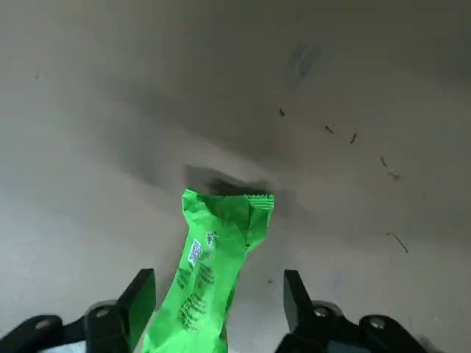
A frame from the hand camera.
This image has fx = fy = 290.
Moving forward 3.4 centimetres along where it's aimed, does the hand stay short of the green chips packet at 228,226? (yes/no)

no

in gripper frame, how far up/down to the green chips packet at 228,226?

up 2.3 centimetres

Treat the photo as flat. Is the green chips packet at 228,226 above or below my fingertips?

above

